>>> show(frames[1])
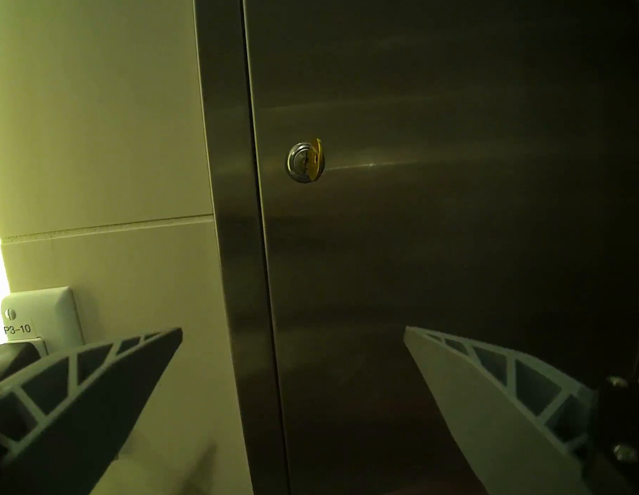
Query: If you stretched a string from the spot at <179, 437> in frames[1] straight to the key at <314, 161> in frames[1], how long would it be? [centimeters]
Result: approximately 19.5 centimeters
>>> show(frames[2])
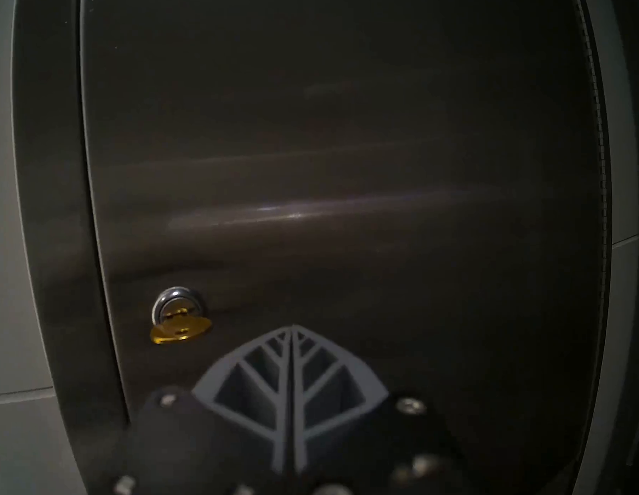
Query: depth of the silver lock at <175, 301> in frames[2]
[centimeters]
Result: approximately 13.1 centimeters
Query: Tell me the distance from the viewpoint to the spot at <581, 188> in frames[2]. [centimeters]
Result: approximately 27.0 centimeters
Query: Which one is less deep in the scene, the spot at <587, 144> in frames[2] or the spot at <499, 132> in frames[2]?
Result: the spot at <499, 132> in frames[2]
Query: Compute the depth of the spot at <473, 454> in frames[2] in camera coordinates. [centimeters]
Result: approximately 23.7 centimeters
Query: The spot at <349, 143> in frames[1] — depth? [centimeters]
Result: approximately 19.6 centimeters
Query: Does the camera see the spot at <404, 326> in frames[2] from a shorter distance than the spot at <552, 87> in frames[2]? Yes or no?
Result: yes
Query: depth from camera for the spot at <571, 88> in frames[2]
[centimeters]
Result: approximately 25.8 centimeters
